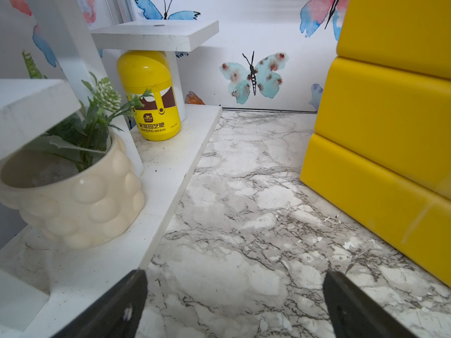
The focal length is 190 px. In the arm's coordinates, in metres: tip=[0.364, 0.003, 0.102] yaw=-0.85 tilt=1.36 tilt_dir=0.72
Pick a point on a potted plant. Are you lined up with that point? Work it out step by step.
Potted plant: at (70, 183)
Going straight down, the gripper lands at: (234, 333)
Error right in the picture ≈ -0.131 m
Error up in the picture ≈ 0.070 m
Picture right, in the arm's axes = (cos(yaw), sin(yaw)) = (cos(-0.85), sin(-0.85)) = (0.660, -0.751)
Picture up, in the arm's axes = (-sin(yaw), cos(yaw)) = (0.751, 0.660)
Move = error right · picture right + error up · picture up = -0.131 · (0.660, -0.751) + 0.070 · (0.751, 0.660) = (-0.034, 0.145) m
New position = tip + move = (0.364, 0.003) + (-0.034, 0.145) = (0.330, 0.148) m
Length of the move = √((-0.034)² + 0.145²) = 0.149 m
Lined up (within 0.02 m)? 0.149 ≥ 0.02, so no
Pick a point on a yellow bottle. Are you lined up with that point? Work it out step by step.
Yellow bottle: at (142, 66)
Going straight down, the gripper lands at: (234, 333)
Error right in the picture ≈ -0.125 m
Error up in the picture ≈ 0.243 m
Picture right, in the arm's axes = (cos(yaw), sin(yaw)) = (cos(-0.85), sin(-0.85)) = (0.660, -0.751)
Picture up, in the arm's axes = (-sin(yaw), cos(yaw)) = (0.751, 0.660)
Move = error right · picture right + error up · picture up = -0.125 · (0.660, -0.751) + 0.243 · (0.751, 0.660) = (0.100, 0.254) m
New position = tip + move = (0.364, 0.003) + (0.100, 0.254) = (0.464, 0.257) m
Length of the move = √(0.100² + 0.254²) = 0.273 m
Lined up (within 0.02 m)? 0.273 ≥ 0.02, so no
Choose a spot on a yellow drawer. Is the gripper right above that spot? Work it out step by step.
Yellow drawer: at (424, 124)
Going straight down, the gripper lands at: (234, 333)
Error right in the picture ≈ 0.140 m
Error up in the picture ≈ 0.086 m
Picture right, in the arm's axes = (cos(yaw), sin(yaw)) = (cos(-0.85), sin(-0.85)) = (0.660, -0.751)
Picture up, in the arm's axes = (-sin(yaw), cos(yaw)) = (0.751, 0.660)
Move = error right · picture right + error up · picture up = 0.140 · (0.660, -0.751) + 0.086 · (0.751, 0.660) = (0.157, -0.048) m
New position = tip + move = (0.364, 0.003) + (0.157, -0.048) = (0.521, -0.045) m
Length of the move = √(0.157² + (-0.048)²) = 0.164 m
Lined up (within 0.02 m)? 0.164 ≥ 0.02, so no
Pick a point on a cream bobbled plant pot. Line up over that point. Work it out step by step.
Cream bobbled plant pot: at (83, 209)
Going straight down, the gripper lands at: (234, 333)
Error right in the picture ≈ -0.133 m
Error up in the picture ≈ 0.068 m
Picture right, in the arm's axes = (cos(yaw), sin(yaw)) = (cos(-0.85), sin(-0.85)) = (0.660, -0.751)
Picture up, in the arm's axes = (-sin(yaw), cos(yaw)) = (0.751, 0.660)
Move = error right · picture right + error up · picture up = -0.133 · (0.660, -0.751) + 0.068 · (0.751, 0.660) = (-0.037, 0.145) m
New position = tip + move = (0.364, 0.003) + (-0.037, 0.145) = (0.327, 0.148) m
Length of the move = √((-0.037)² + 0.145²) = 0.150 m
Lined up to begin with (within 0.02 m)? 0.150 ≥ 0.02, so no
